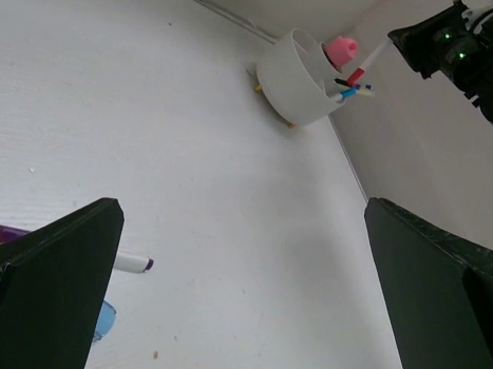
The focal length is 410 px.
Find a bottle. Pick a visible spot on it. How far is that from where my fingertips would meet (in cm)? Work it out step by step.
Where the fingertips would meet: at (242, 206), depth ≈ 14.9 cm
Bottle: at (342, 47), depth ≈ 63.6 cm
Ahead = object depth - fingertip depth = 63.6 - 14.9 = 48.7 cm
Right of the fingertips ≈ 13.6 cm
Down from the fingertips ≈ -19.1 cm
Total distance = √(ahead² + right² + down²) = √(48.7² + 13.6² + (-19.1)²) = 54.1 cm
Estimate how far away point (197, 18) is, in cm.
63.9
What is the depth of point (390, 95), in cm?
87.5
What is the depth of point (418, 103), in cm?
83.6
